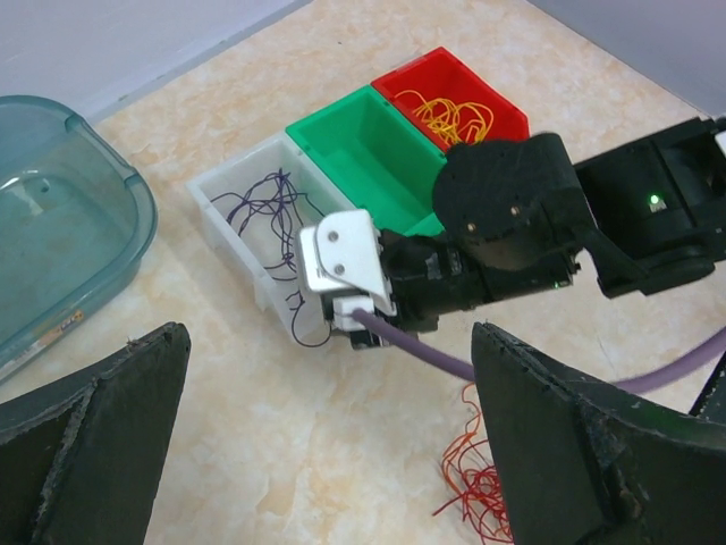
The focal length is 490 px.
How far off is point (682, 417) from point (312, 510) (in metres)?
0.402

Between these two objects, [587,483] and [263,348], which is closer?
[587,483]

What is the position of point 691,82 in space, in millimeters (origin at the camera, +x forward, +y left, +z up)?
(781, -501, 291)

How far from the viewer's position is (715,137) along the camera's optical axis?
255 mm

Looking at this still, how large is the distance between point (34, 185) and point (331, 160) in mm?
340

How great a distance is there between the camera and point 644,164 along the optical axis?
0.845 feet

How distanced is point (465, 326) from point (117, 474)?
1.513ft

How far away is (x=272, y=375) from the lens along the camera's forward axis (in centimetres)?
47.3

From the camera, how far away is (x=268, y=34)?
0.684m

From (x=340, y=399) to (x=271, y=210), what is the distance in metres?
0.219

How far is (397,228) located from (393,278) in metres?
0.237

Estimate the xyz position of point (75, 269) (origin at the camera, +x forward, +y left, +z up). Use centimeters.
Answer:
(48.5, 29.8, 0.3)

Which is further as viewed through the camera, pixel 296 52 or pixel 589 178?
pixel 296 52

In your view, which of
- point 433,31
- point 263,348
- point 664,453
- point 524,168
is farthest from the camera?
point 433,31

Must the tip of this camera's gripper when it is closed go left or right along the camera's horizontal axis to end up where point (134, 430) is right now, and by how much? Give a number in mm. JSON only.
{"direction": "left", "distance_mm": 40}

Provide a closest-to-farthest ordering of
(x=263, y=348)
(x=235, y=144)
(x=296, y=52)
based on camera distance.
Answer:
1. (x=263, y=348)
2. (x=235, y=144)
3. (x=296, y=52)

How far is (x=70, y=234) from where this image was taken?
1.644 ft

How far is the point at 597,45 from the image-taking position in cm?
78.1

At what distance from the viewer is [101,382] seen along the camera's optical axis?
93mm

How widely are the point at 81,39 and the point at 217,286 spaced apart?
319 millimetres

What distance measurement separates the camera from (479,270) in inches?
12.93

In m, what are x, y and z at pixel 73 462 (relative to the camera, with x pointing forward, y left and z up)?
(0.080, 0.050, -0.033)

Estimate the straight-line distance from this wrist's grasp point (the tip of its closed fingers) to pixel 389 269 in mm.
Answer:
192

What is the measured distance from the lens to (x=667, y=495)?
6.6 cm

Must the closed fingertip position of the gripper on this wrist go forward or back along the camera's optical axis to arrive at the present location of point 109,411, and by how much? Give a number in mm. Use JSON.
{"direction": "back", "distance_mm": 56}

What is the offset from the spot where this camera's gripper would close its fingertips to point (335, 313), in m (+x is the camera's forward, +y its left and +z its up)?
(0.140, 0.006, -0.005)

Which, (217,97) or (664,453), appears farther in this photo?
(217,97)
